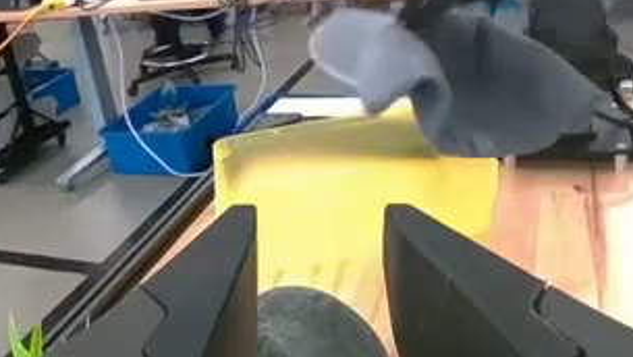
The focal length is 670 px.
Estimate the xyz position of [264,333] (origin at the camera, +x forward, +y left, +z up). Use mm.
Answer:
(482, 38, -108)

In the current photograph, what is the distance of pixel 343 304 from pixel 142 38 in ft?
14.910

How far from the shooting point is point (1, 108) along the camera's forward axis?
334.1 centimetres

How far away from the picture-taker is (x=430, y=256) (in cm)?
8.6

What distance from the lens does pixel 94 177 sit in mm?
3220

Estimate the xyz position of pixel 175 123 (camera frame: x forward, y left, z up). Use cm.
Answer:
(333.3, 71.5, 27.9)

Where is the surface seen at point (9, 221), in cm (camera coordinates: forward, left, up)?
(289.2, 136.1, -18.9)

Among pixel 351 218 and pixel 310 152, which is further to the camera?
pixel 310 152

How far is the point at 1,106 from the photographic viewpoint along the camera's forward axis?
333.9 cm

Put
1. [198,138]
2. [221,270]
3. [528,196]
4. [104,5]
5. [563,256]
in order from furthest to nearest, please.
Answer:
[198,138] → [104,5] → [528,196] → [563,256] → [221,270]

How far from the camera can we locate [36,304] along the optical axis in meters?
2.290

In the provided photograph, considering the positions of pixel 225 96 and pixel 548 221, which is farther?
pixel 225 96

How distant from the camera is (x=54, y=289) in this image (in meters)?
2.360

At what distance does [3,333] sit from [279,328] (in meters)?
1.981

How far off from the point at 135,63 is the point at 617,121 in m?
3.917

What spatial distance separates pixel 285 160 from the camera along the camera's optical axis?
776 mm

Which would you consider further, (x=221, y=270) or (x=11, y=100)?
(x=11, y=100)

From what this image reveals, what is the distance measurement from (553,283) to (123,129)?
2.974 m

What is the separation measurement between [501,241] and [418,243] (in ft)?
1.923

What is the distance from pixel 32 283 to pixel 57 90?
160.6 centimetres

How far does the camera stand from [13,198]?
10.130ft

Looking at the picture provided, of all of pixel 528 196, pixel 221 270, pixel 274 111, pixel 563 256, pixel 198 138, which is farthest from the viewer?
pixel 198 138

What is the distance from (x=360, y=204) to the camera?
0.689 meters
